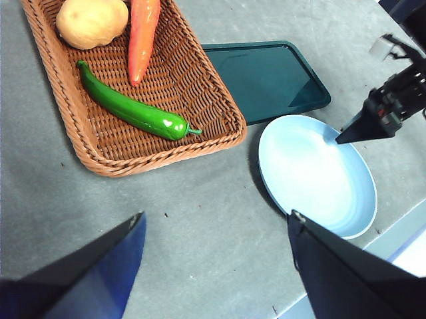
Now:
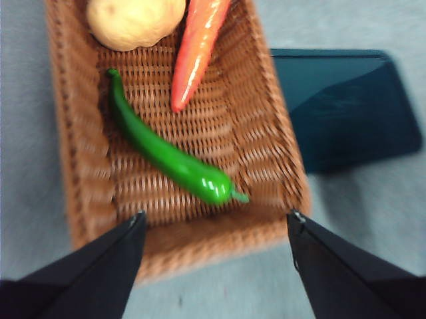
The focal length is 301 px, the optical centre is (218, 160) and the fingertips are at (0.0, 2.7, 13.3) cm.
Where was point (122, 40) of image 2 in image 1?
[86, 37]
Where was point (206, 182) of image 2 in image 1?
[167, 122]
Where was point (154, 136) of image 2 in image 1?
[122, 97]
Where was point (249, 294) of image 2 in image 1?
[219, 206]
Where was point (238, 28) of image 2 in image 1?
[171, 26]
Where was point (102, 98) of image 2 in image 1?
[77, 82]
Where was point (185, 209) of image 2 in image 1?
[155, 149]
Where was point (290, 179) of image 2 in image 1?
[228, 111]
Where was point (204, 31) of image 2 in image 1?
[146, 26]
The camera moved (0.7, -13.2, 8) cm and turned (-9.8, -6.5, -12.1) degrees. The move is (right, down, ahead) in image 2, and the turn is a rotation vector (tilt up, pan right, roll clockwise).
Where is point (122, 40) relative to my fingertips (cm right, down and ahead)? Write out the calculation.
Same point in image 1: (86, 37)
Lens distortion: small
Without the rotation = (86, 37) rotated by (9.8, 6.5, 12.1) degrees = (150, -45)
Parallax in y = -45 - 40 = -85 px
Pixels from centre = -45 - 160 = -205 px
Depth = (focal length · move down - pixels from centre · move ahead) / parallax = (301 · (-13.2) - (-205) · 8) / (-85) = (-3973.2 - (-1640)) / (-85) = -2333.2 / (-85) = 27.4 cm
Right of the camera ≈ -8.6 cm
Down from the camera ≈ -10.8 cm
Offset = (right, down, depth) - fingertips = (-8.6, -10.8, 27.4) - (0.0, 2.7, 13.3) = (-8.6, -13.5, 14.1) cm
Between the fingers? no
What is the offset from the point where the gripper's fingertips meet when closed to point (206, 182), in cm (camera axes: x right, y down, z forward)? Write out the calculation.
Same point in image 1: (167, 122)
Lens distortion: small
Without the rotation = (167, 122) rotated by (9.8, 6.5, 12.1) degrees = (215, 62)
Parallax in y = 62 - 182 = -120 px
Pixels from centre = 62 - 160 = -98 px
Depth = (focal length · move down - pixels from centre · move ahead) / parallax = (301 · (-13.2) - (-98) · 8) / (-120) = (-3973.2 - (-784)) / (-120) = -3189.2 / (-120) = 26.6 cm
Right of the camera = (x - centre x) · depth / focal length = (206 - 218) · 26.6 / 301 = -1.1 cm
Down from the camera = (y - centre y) · depth / focal length = (182 - 160) · 26.6 / 301 = 1.9 cm
Offset = (right, down, depth) - fingertips = (-1.1, 1.9, 26.6) - (0.0, 2.7, 13.3) = (-1.1, -0.8, 13.3) cm
Between the fingers? no
